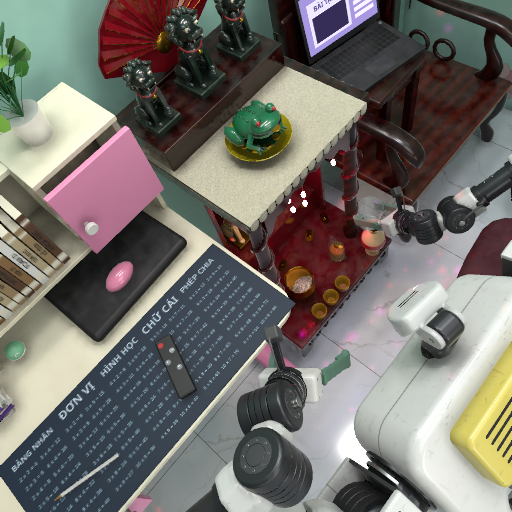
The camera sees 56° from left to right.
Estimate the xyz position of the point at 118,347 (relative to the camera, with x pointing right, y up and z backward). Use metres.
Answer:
(-0.343, -0.228, -1.201)

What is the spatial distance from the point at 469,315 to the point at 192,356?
62.8cm

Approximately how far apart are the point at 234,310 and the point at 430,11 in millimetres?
1781

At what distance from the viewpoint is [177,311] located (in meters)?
1.220

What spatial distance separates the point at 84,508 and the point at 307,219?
4.374 feet

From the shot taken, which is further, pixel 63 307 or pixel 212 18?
pixel 212 18

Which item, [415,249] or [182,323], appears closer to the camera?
[182,323]

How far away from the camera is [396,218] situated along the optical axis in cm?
136.7

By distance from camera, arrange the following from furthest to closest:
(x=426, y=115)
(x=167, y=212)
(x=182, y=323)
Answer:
(x=426, y=115), (x=167, y=212), (x=182, y=323)

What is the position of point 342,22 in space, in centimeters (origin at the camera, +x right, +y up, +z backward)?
(29.1, 78.6, -162.1)

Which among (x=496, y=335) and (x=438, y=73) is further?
(x=438, y=73)

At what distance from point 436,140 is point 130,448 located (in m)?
1.538

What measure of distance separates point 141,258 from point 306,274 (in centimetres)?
75.8

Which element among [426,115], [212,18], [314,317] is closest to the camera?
[212,18]

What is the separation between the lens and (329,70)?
1.626 meters

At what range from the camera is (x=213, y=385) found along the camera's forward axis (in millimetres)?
1112

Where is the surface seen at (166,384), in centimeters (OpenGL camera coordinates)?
(-21.1, -30.2, -113.3)

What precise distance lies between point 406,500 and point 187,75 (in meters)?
1.063

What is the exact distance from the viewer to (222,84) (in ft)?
4.217

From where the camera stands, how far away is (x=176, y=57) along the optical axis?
1327 mm

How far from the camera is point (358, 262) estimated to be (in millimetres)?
1876

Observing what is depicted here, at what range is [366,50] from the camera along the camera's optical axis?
1.640 meters

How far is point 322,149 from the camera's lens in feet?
3.995
